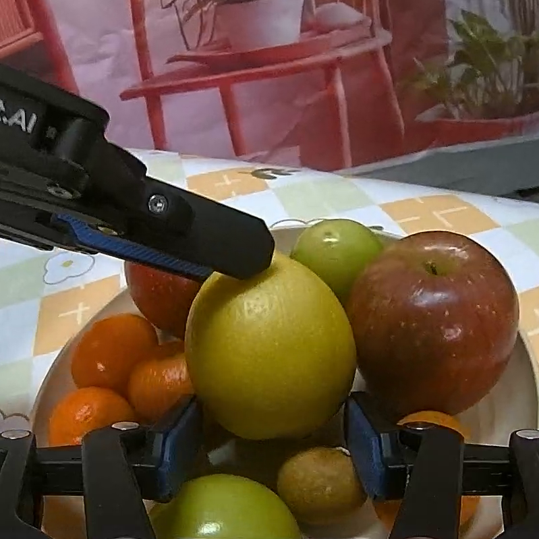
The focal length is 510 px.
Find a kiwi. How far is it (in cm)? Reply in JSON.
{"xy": [321, 490], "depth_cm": 14.1}
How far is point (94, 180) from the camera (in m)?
0.10
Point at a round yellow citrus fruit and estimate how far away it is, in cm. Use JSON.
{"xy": [268, 341], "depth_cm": 12.5}
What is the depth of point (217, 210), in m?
0.13
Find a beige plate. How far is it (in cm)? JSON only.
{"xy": [512, 405], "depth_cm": 15.7}
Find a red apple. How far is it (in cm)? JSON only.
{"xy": [433, 311], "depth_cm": 15.0}
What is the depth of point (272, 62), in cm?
76.8
